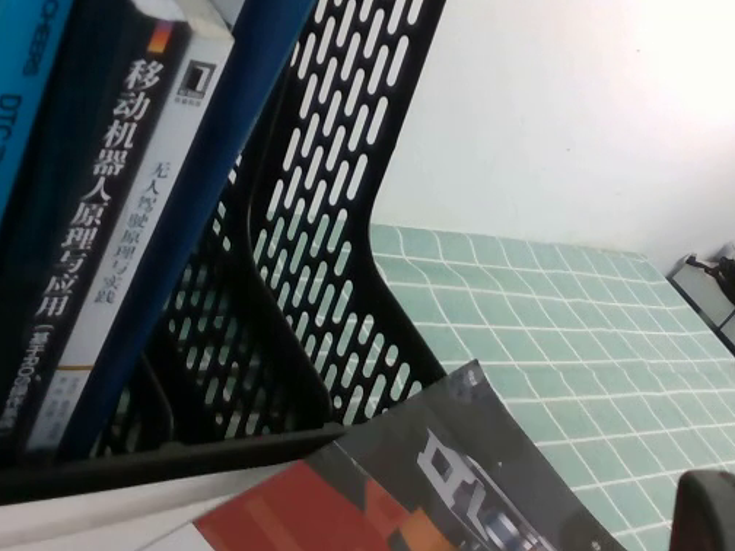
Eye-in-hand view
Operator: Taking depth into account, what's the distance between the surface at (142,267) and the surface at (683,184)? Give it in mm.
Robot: 947 mm
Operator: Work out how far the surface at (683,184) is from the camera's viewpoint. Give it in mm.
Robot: 1121 mm
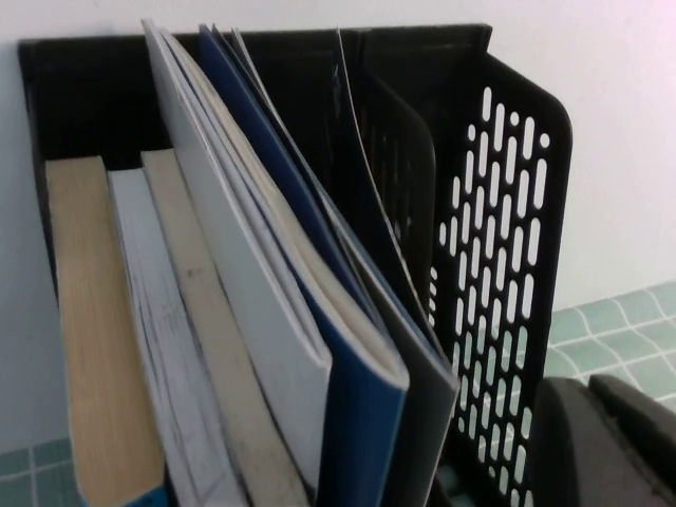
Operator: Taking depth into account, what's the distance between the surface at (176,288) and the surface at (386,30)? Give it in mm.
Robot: 211 mm
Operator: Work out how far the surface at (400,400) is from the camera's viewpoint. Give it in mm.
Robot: 149 mm
